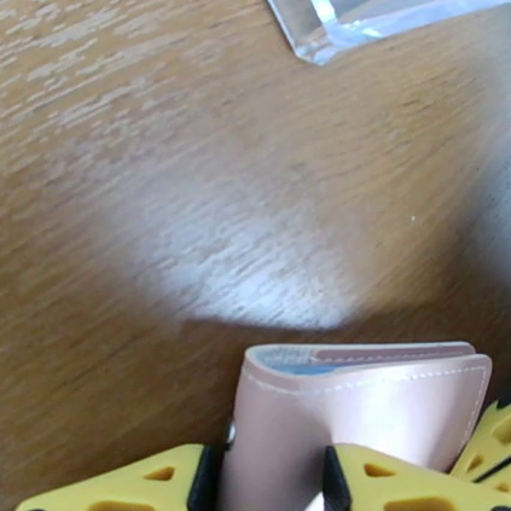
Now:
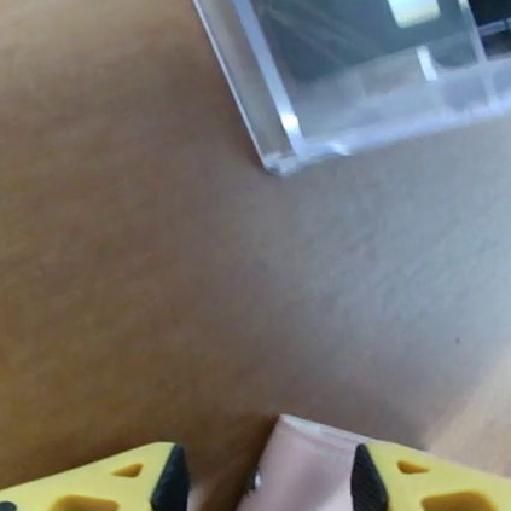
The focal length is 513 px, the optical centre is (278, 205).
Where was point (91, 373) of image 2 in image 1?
[109, 297]
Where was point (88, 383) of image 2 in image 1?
[107, 308]
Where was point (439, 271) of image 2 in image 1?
[493, 175]
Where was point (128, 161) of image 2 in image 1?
[141, 58]
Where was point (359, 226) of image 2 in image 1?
[406, 124]
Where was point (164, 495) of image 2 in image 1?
on the gripper
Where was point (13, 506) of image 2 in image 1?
on the gripper
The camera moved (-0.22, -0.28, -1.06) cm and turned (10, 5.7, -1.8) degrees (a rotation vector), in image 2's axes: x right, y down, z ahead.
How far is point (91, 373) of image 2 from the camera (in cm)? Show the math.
In image 1: (109, 297)
Lens distortion: too large to triangulate
Estimated depth ≈ 8.2 cm
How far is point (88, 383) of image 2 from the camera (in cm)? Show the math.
In image 1: (107, 308)
Lens distortion: too large to triangulate
Estimated depth ≈ 8.2 cm
